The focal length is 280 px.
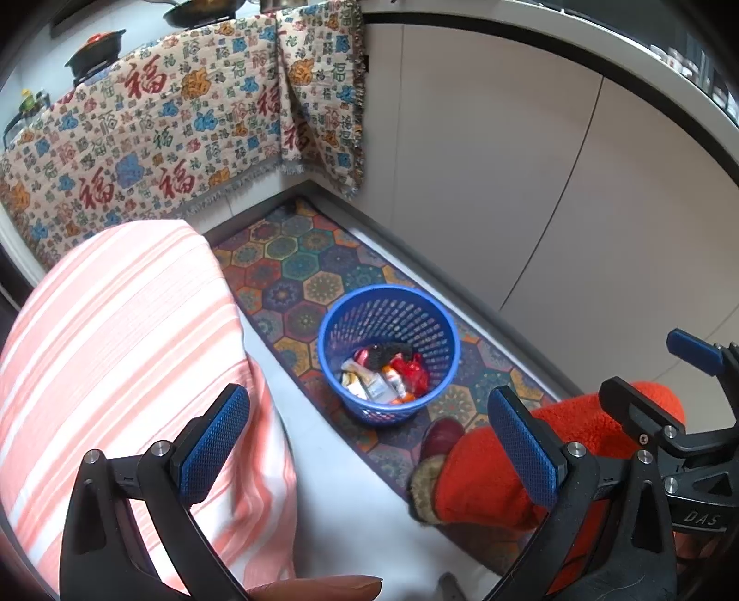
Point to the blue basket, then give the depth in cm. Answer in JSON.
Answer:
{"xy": [390, 353], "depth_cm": 68.4}

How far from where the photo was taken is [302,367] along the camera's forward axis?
2.418 ft

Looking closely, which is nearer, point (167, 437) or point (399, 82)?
point (167, 437)

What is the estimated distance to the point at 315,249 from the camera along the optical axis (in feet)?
3.245

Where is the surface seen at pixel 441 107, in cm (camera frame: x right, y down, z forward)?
(16.0, -42.1, 48.8)

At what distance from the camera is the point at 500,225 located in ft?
1.847

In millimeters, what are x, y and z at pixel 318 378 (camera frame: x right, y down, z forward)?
(-125, 191, 719)

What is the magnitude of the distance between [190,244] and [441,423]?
2.072 feet

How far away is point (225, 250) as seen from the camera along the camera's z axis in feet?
3.255

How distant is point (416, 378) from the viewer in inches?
24.86

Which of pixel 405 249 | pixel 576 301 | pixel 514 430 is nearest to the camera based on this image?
pixel 514 430

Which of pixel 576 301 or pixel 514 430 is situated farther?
pixel 576 301

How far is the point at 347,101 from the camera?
2.028 ft

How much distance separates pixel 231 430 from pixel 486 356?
779mm

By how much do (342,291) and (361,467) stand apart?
20.31 inches

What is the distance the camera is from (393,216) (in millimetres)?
839

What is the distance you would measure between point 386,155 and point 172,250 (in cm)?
59.5

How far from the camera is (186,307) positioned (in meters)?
0.275
